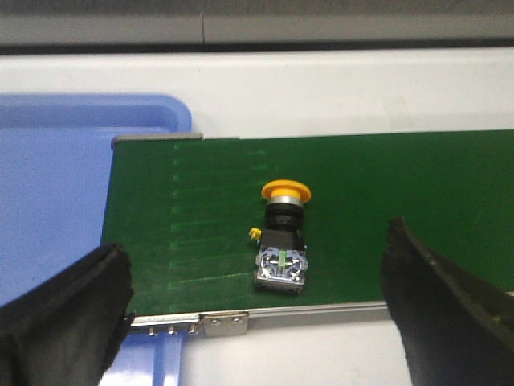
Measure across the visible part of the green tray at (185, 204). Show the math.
Actual span ~ 14.5 cm
Edge pixels: (307, 137), (311, 307)
Span in the image = sqrt((311 - 307)**2 + (307 - 137)**2) = 170 px
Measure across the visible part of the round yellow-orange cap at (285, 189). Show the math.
Actual span ~ 3.7 cm
Edge pixels: (262, 187), (310, 192)
Span in the image = sqrt((310 - 262)**2 + (192 - 187)**2) = 48 px
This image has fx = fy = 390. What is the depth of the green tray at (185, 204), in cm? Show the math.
Depth = focal length * actual span / span in the image = 390 * 14.5 / 170 = 33.3 cm
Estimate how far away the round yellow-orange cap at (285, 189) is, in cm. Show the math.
Depth = focal length * actual span / span in the image = 390 * 3.7 / 48 = 30.1 cm
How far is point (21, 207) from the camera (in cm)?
37.5
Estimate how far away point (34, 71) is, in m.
0.455
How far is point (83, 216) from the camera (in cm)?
37.3
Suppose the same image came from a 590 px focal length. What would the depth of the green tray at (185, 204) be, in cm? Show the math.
Depth = focal length * actual span / span in the image = 590 * 14.5 / 170 = 50.3 cm
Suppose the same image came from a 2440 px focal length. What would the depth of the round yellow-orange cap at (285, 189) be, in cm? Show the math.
Depth = focal length * actual span / span in the image = 2440 * 3.7 / 48 = 188.1 cm
